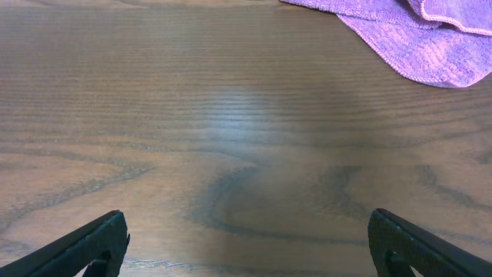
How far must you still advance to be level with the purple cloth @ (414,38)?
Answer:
~188 millimeters
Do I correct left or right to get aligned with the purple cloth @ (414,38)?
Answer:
Right
